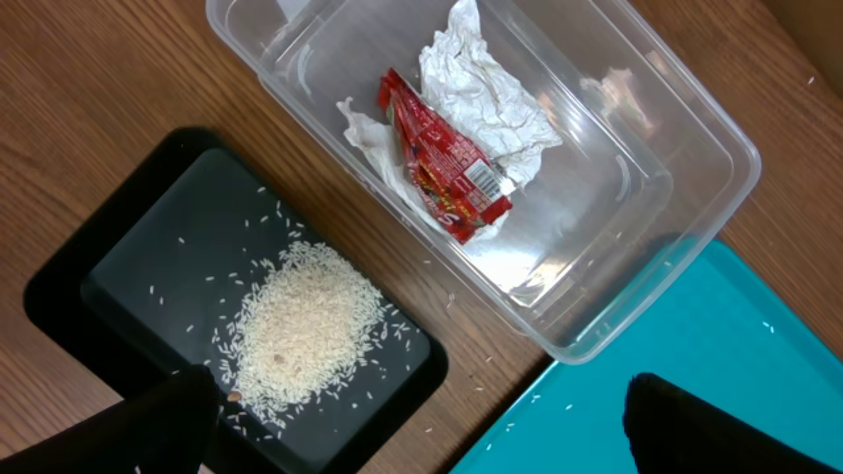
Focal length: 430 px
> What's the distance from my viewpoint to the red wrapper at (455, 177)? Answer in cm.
31.5 cm
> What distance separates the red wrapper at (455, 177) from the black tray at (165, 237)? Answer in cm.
23.5 cm
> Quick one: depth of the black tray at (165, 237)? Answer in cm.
34.0 cm
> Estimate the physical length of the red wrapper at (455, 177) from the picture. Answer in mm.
129 mm
